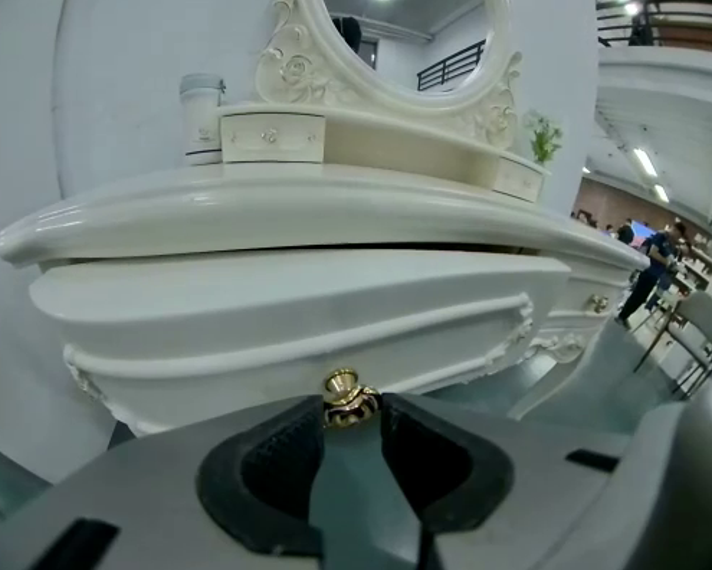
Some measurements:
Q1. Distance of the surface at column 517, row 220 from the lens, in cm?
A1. 13.6 centimeters

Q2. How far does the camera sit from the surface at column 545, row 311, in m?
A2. 0.151 meters

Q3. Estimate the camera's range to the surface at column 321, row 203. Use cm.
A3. 9.1 centimeters

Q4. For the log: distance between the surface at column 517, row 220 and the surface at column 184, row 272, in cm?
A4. 21.2 centimeters

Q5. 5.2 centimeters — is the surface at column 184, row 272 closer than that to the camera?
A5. nope

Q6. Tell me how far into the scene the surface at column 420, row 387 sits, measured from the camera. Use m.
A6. 0.132 meters

